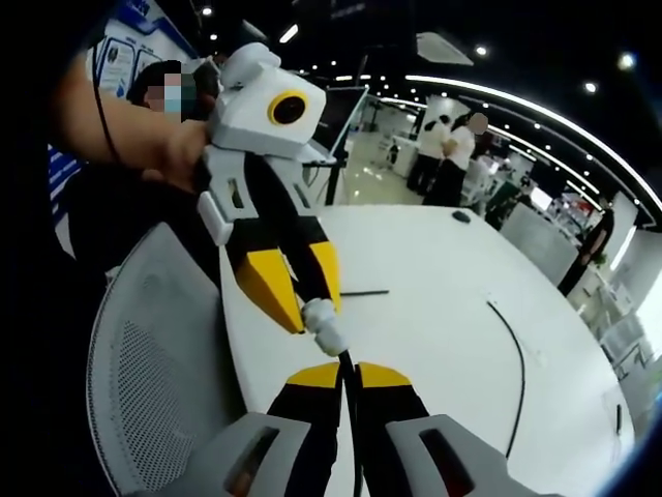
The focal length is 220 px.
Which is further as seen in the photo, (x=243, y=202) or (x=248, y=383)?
(x=248, y=383)

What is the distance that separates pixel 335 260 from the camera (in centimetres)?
13.8

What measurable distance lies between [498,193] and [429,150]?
4.774ft

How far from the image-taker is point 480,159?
2.364 meters

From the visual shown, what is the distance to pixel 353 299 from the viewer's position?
397mm

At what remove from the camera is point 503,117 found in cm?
366.4

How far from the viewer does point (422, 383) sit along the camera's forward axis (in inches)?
11.13

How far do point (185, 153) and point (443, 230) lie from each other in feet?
2.595

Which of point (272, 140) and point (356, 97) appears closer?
point (272, 140)

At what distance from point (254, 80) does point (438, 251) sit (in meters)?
0.628

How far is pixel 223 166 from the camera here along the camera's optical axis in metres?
0.112

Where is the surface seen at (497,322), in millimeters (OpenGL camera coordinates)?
(380, -158, -415)

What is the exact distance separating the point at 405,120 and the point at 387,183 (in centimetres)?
269.7

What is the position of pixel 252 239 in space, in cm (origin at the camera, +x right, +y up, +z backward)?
(-4.5, 0.9, -10.6)

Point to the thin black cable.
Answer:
(352, 399)

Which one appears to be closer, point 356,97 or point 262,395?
point 262,395

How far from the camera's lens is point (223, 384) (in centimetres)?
23.1

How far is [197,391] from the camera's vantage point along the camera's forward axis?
0.189 m
